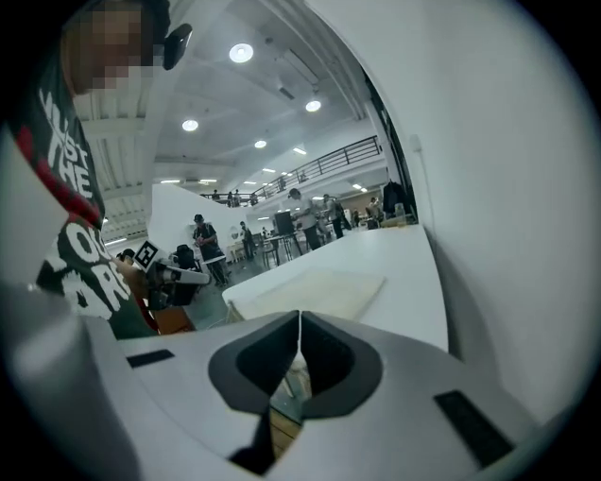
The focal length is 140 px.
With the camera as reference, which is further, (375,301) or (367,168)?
(367,168)

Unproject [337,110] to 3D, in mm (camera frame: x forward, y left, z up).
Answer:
(4777, -1639, 5712)

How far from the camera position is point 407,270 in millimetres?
393

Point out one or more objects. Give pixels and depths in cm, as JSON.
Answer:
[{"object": "bag", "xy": [319, 287], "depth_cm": 43.6}]

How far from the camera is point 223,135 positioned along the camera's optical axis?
16.400 feet

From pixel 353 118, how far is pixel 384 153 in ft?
9.45

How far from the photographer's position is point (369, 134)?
4.92 metres

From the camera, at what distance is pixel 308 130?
588.9 centimetres

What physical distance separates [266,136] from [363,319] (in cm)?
778.9

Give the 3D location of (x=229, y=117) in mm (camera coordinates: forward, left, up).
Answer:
(4200, 2848, 4864)

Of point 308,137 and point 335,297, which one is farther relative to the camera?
point 308,137

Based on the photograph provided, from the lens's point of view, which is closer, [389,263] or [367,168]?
[389,263]

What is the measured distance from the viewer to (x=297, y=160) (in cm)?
706.5

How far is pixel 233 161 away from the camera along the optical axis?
6.87 meters

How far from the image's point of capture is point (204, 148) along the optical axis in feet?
17.36

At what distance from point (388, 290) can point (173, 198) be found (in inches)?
250.37

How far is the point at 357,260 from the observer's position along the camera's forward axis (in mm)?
602

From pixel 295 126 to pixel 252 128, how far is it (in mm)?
1953
